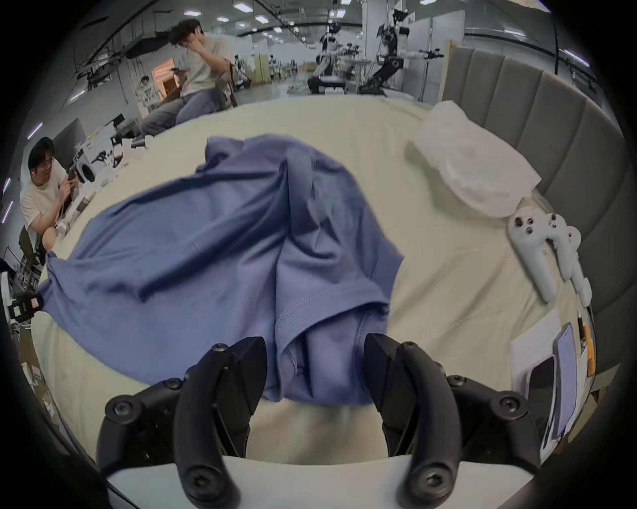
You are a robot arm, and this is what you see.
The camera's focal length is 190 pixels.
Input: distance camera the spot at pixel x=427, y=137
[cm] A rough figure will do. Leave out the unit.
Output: 22
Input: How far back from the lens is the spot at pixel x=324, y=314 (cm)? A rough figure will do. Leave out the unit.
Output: 12
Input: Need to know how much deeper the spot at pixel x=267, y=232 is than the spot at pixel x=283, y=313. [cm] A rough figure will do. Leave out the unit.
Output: 5
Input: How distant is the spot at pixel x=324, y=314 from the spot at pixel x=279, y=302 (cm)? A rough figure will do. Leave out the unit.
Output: 3
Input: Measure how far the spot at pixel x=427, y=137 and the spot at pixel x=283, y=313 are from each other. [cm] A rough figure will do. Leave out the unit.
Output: 31
